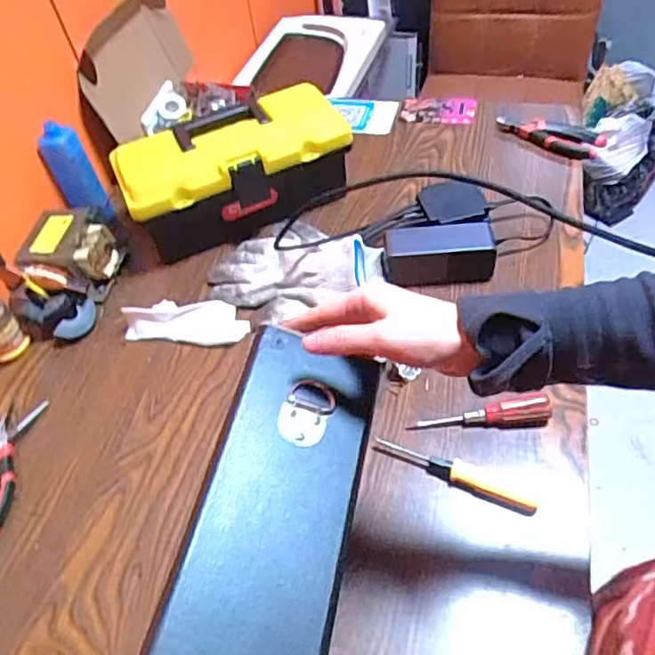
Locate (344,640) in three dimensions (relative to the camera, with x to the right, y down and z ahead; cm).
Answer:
(1.4, 25.2, 47.6)

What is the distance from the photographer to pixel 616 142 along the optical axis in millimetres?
1595

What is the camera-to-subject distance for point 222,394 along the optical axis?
64.3 centimetres

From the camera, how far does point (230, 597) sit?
31.0 cm

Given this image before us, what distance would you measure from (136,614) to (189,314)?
326 millimetres

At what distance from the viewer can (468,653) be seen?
47.0cm

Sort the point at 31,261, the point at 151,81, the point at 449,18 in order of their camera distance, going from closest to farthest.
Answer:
the point at 31,261
the point at 151,81
the point at 449,18

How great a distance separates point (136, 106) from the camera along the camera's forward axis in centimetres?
88.3

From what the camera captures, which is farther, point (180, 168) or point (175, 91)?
point (175, 91)

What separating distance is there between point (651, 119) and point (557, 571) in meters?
1.51

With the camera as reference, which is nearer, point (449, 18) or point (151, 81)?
point (151, 81)

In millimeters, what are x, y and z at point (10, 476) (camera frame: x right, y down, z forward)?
(-316, 148, 587)

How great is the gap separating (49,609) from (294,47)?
1.17m

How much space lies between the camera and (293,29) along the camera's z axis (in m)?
1.26

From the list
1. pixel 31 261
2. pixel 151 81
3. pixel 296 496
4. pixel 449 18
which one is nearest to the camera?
pixel 296 496

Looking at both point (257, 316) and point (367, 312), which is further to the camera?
point (257, 316)

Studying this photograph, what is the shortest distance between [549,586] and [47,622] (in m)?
0.43

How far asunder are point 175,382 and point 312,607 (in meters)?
0.39

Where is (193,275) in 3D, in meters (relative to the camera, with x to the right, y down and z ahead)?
(-0.170, -0.066, 0.750)

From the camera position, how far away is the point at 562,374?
0.36 metres

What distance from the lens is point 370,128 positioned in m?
0.94

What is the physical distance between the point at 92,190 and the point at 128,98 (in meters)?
0.16

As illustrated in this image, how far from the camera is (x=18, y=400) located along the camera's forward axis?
656 millimetres
